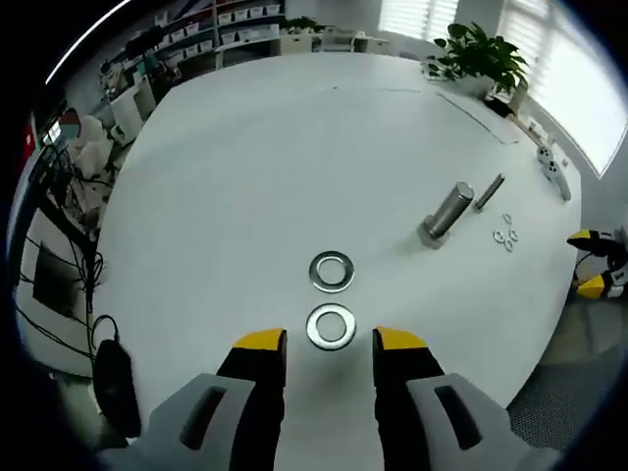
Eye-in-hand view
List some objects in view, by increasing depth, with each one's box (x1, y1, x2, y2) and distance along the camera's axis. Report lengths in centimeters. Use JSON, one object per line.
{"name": "metal washer", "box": [306, 303, 356, 350], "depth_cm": 14.8}
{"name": "metal washer", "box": [309, 251, 354, 293], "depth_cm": 16.4}
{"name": "small metal nut", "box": [493, 231, 505, 243], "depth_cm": 19.1}

